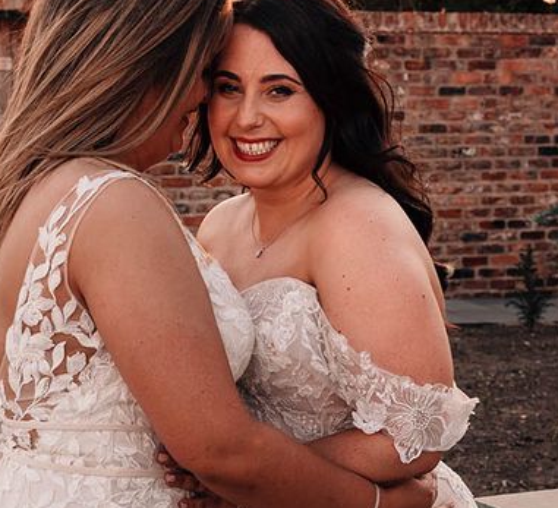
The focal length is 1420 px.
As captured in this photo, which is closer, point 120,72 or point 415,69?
point 120,72

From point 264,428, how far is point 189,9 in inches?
22.7

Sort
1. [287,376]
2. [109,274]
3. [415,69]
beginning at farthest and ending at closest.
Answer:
[415,69] > [287,376] > [109,274]

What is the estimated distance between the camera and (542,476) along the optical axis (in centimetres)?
579

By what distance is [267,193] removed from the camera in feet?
7.62

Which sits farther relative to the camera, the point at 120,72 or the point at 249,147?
the point at 249,147

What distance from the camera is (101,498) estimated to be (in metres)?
1.92

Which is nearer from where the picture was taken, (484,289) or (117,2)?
(117,2)

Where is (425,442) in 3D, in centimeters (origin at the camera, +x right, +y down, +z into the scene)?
(21, 27, 204)

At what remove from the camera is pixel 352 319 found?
2060 millimetres

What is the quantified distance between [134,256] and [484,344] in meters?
7.40

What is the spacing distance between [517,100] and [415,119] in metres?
0.89

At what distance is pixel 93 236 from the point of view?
5.82ft

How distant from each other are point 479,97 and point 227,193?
88.1 inches

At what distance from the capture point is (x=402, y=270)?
2049 mm

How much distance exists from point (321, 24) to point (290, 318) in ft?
1.49

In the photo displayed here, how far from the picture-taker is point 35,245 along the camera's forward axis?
72.6 inches

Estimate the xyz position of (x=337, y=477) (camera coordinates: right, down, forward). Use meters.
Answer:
(0.08, 0.31, 1.97)

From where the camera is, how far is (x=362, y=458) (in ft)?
6.71

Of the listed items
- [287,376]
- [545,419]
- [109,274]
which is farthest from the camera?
[545,419]

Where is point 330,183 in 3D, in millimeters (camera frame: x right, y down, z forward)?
(81, -111, 2252)

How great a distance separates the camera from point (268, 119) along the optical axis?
219 centimetres

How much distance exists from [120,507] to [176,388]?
242mm
